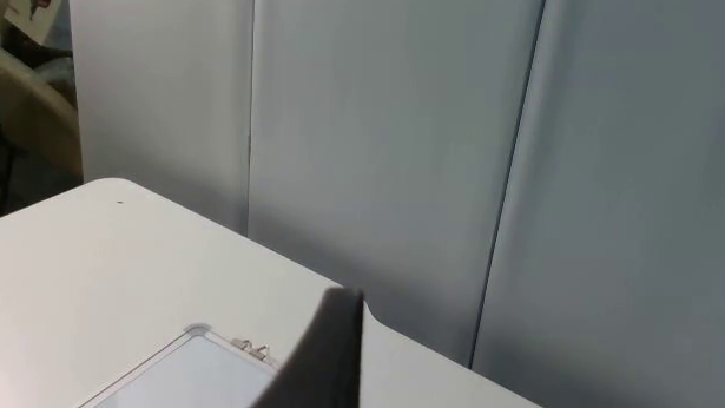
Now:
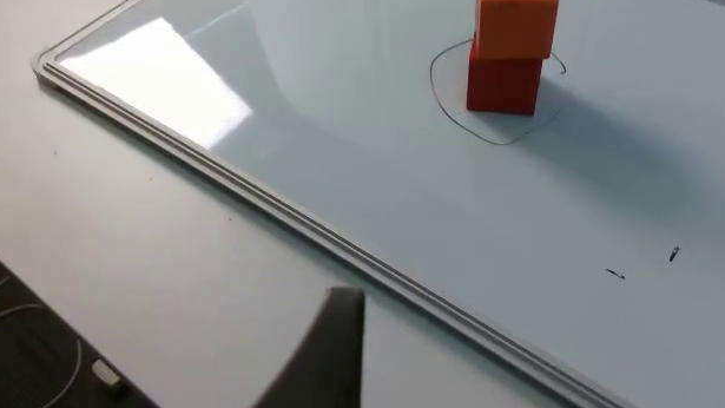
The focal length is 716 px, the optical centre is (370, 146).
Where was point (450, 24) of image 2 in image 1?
out of view
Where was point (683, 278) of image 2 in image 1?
out of view
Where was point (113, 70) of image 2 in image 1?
out of view
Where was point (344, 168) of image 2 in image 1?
out of view
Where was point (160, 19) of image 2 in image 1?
out of view
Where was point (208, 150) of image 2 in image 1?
out of view
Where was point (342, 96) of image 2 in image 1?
out of view
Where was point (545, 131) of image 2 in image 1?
out of view
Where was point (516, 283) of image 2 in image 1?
out of view
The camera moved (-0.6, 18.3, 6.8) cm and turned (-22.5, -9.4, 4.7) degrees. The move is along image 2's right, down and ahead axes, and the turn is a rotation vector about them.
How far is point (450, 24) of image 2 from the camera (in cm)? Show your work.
Same point in image 1: out of view, so can't triangulate
Depth ≈ 60.8 cm
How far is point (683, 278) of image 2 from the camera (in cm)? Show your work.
Same point in image 1: out of view, so can't triangulate
Depth ≈ 43.4 cm
